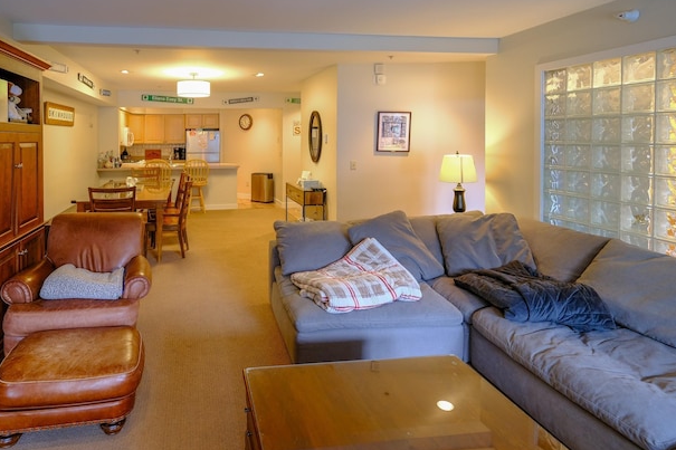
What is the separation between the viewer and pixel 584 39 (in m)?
4.07

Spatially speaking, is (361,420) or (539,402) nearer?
(361,420)

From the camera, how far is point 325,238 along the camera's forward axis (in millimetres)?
3882

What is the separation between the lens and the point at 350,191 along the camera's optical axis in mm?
6689

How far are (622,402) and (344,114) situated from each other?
5.06 metres

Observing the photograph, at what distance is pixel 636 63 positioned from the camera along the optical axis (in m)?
3.61

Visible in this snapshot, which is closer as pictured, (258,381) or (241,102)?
(258,381)

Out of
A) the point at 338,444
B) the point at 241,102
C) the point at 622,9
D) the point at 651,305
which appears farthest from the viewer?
the point at 241,102

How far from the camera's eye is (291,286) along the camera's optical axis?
11.7 feet

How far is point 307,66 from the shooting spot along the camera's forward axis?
6.90m

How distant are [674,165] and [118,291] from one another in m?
3.41

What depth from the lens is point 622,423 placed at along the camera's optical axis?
6.35 feet

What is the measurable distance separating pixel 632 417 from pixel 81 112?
834cm

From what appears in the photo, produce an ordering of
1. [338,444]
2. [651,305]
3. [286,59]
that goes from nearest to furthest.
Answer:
1. [338,444]
2. [651,305]
3. [286,59]

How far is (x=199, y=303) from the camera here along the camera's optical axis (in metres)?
4.70

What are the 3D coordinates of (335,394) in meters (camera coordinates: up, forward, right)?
(-0.64, 2.08, -0.01)

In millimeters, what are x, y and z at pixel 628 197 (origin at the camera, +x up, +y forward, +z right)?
(189, 3708, 1970)

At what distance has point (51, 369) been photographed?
2454 millimetres

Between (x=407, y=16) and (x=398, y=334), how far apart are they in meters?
2.63

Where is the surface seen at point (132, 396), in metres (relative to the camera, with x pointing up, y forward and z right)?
(-0.81, 2.58, -0.96)

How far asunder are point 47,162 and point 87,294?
160 inches

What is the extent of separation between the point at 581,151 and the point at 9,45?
392cm

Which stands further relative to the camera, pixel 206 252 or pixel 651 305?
pixel 206 252
